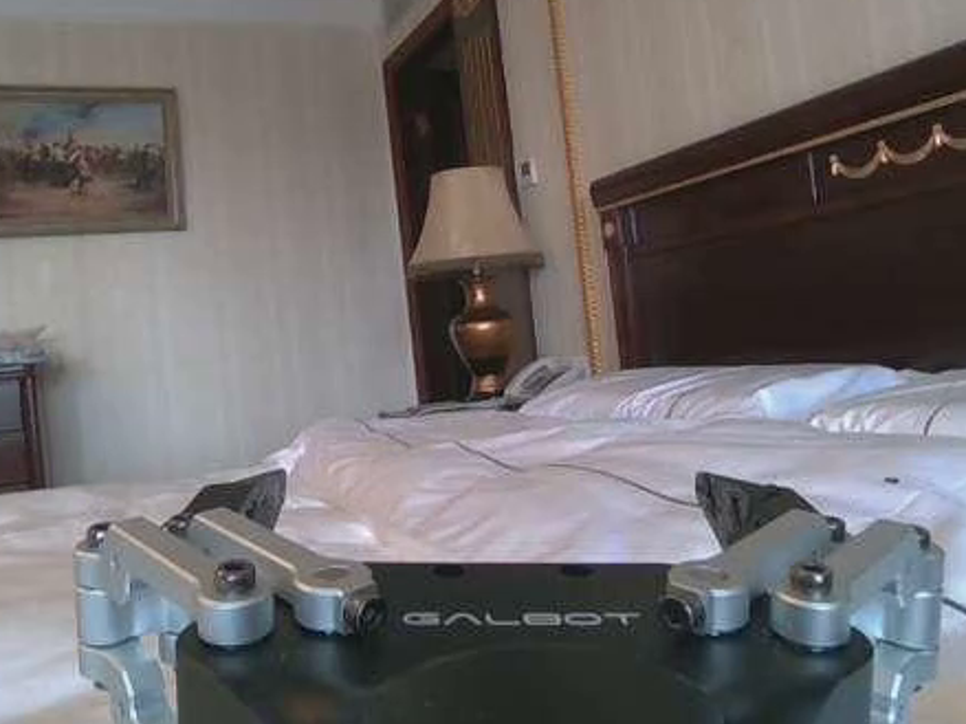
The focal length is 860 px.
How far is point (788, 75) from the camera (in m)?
1.785
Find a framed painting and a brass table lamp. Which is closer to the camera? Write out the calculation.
Framed painting: pixel (67, 161), depth ≈ 353.5 cm
Brass table lamp: pixel (471, 234), depth ≈ 263.9 cm
Compare the depths: 263.9 < 353.5
Answer: brass table lamp
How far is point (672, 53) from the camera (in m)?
2.125
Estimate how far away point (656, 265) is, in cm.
218.1
